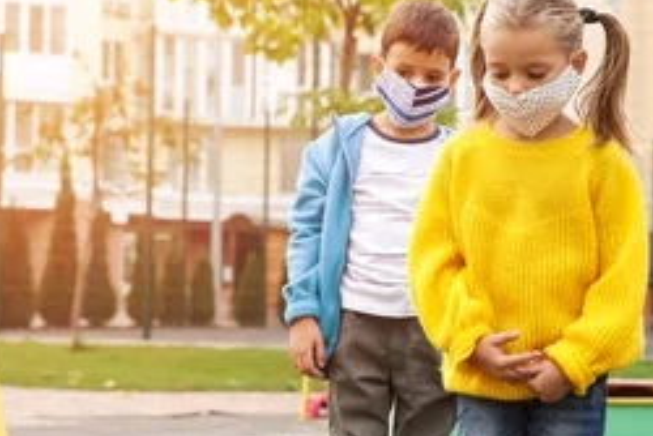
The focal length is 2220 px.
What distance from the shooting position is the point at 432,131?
5.62 metres

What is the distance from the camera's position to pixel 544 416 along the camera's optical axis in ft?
14.2

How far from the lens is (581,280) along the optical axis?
4335mm

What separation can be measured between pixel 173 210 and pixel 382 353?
150 ft

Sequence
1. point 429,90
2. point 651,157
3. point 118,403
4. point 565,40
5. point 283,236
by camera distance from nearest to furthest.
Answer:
point 565,40 < point 429,90 < point 118,403 < point 651,157 < point 283,236

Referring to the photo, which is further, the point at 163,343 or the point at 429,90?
the point at 163,343

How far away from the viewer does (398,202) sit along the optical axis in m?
5.52

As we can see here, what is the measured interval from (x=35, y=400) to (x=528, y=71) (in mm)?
11778

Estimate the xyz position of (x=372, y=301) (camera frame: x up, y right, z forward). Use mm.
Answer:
(-206, 112, 5468)

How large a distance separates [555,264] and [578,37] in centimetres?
44

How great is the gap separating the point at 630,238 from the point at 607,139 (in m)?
0.20

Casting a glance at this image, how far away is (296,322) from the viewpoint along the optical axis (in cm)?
544

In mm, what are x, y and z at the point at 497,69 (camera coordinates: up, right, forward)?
(288, 330, 4284)

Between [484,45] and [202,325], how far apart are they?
32.8 meters

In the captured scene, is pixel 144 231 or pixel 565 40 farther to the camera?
pixel 144 231

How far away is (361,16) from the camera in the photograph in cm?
1885

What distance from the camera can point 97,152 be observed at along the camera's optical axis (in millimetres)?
39939

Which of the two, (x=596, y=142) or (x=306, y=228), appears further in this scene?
(x=306, y=228)

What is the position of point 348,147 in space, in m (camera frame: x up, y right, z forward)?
(0.18, 0.06, 5.56)

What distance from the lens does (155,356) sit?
23.5 metres

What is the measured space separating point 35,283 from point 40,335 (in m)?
7.51

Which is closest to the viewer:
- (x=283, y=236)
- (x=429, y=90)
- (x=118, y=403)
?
(x=429, y=90)

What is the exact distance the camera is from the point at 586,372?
4.23 meters
